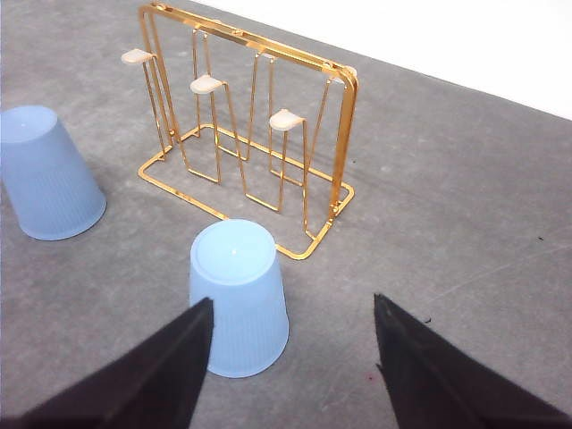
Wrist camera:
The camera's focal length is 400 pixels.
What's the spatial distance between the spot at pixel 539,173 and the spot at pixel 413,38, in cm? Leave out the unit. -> 30.2
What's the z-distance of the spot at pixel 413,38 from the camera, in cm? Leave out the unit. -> 66.6
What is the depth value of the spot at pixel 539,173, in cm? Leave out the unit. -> 51.9
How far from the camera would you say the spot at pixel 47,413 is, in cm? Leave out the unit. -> 6.7
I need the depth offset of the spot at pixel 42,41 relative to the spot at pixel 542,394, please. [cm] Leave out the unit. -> 36.0
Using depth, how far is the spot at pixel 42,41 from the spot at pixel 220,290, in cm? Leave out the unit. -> 66.6
